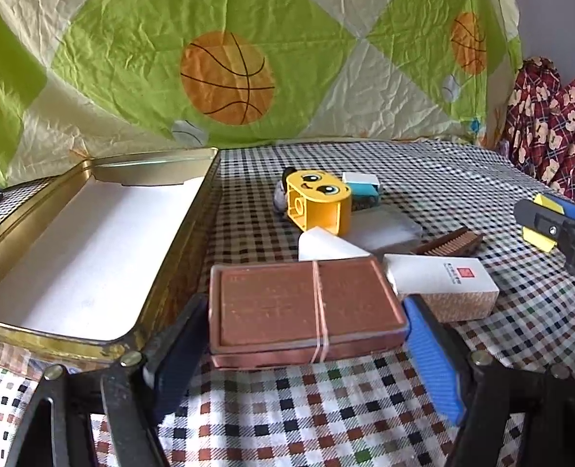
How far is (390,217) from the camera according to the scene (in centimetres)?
24.4

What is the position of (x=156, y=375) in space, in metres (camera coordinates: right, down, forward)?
(-0.037, 0.039, 0.070)

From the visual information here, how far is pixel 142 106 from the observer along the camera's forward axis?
40.8 cm

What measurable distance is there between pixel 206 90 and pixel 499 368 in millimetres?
481

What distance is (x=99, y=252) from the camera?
22.3cm

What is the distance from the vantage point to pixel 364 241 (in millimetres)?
216

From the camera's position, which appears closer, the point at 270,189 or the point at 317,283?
the point at 317,283

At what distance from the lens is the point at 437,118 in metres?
0.562

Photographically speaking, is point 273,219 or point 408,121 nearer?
point 273,219

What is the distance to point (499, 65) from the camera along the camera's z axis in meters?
0.558

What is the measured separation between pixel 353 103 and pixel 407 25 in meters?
0.209

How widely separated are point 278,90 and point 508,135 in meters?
0.675

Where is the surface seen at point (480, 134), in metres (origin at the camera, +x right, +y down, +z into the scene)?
(0.477, -0.243, 0.592)

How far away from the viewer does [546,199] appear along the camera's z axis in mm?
154

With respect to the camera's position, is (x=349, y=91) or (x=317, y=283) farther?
(x=349, y=91)

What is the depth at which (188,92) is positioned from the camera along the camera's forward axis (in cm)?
41.0

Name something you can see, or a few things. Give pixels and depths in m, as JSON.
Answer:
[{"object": "brown case", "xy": [308, 314], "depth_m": 0.103}]

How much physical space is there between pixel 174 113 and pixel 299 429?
1.513 ft
